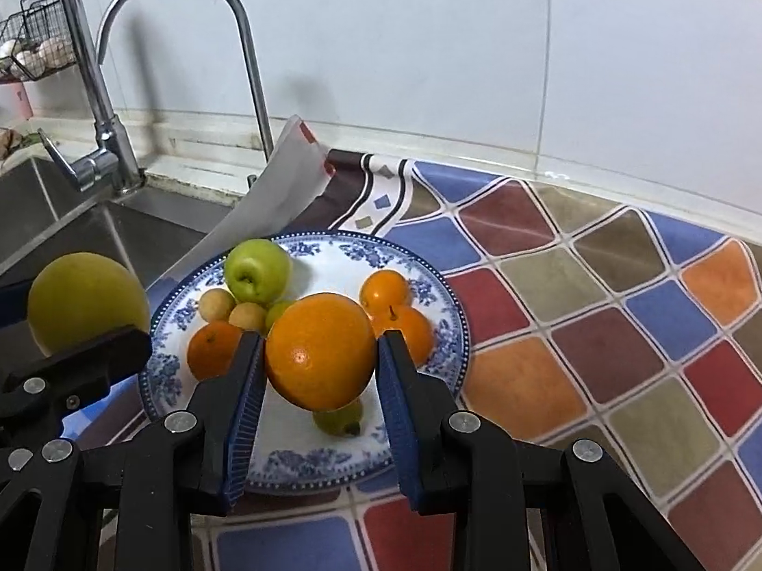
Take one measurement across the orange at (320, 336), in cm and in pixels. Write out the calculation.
True size ~ 3.3 cm
Opposite edges: (320, 293), (320, 411)
Size in pixels = 411 - 293 = 118 px
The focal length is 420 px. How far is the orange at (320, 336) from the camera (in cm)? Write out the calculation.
Distance = focal length * true size / size in pixels = 420 * 3.3 / 118 = 11.7 cm
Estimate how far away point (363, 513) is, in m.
0.180
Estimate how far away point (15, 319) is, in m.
0.142
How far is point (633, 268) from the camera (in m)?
0.283
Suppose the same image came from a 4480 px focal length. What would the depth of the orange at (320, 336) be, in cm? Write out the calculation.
Distance = focal length * true size / size in pixels = 4480 * 3.3 / 118 = 125.3 cm
